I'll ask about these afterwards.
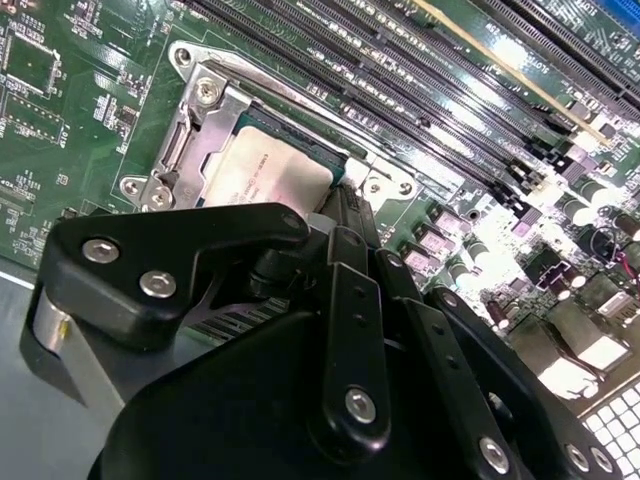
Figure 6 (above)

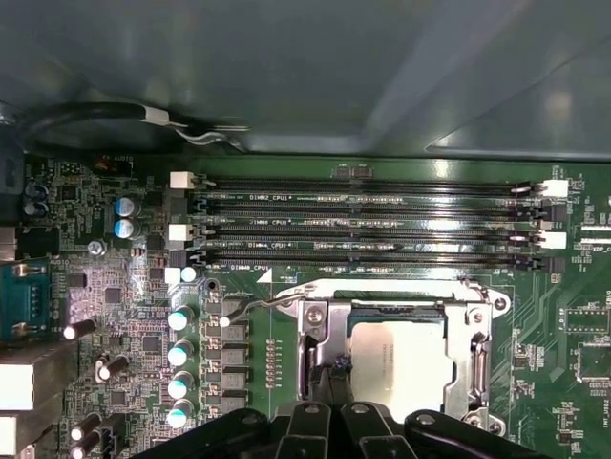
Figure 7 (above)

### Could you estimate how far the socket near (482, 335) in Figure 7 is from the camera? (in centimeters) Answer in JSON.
{"result_cm": 16.1}

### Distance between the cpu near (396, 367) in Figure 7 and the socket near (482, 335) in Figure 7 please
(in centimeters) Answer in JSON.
{"result_cm": 4.0}

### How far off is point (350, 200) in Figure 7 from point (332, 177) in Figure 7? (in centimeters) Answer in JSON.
{"result_cm": 1.3}

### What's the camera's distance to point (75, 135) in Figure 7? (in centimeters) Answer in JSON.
{"result_cm": 13.0}

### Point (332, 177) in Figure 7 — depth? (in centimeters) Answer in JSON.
{"result_cm": 16.3}

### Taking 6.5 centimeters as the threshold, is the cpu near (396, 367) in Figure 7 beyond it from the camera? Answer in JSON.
{"result": true}

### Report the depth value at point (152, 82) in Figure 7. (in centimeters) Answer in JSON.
{"result_cm": 9.7}

